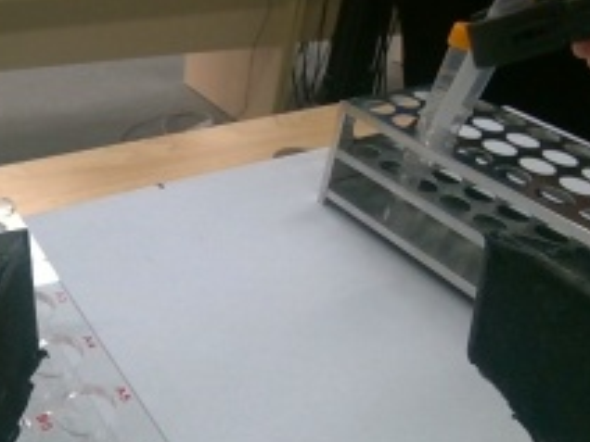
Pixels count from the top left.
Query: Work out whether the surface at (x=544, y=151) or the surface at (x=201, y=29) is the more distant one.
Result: surface at (x=201, y=29)
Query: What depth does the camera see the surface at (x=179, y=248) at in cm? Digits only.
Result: 35.3
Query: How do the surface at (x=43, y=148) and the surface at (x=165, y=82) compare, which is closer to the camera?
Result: surface at (x=43, y=148)
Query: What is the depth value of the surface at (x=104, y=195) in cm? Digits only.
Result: 42.2
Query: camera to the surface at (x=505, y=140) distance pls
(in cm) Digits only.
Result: 38.0
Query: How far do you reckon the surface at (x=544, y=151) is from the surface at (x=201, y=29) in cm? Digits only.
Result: 144.5
